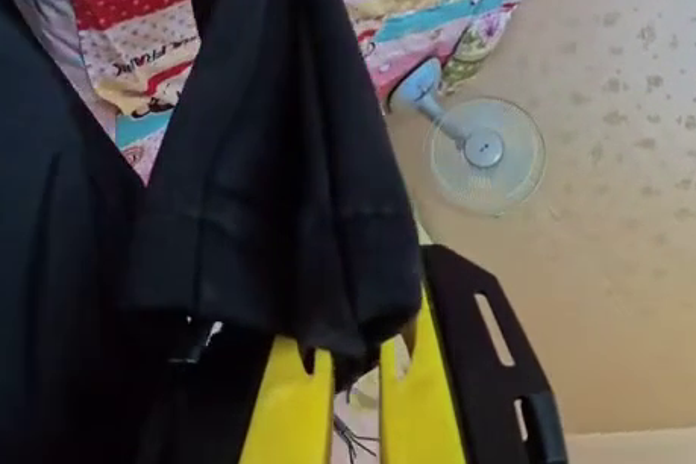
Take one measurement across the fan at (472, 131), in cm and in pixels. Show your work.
Physical size: about 39.0 cm
Endpoints: (429, 158), (515, 106)
Apparent size = sqrt((515 - 429)^2 + (158 - 106)^2) = 100 px
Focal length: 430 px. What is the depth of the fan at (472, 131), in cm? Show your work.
Depth = focal length * physical size / apparent size = 430 * 39.0 / 100 = 167.7 cm
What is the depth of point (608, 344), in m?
2.177
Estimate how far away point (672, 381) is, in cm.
195.3
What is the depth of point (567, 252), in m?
2.090
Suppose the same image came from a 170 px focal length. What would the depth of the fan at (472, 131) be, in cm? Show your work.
Depth = focal length * physical size / apparent size = 170 * 39.0 / 100 = 66.3 cm
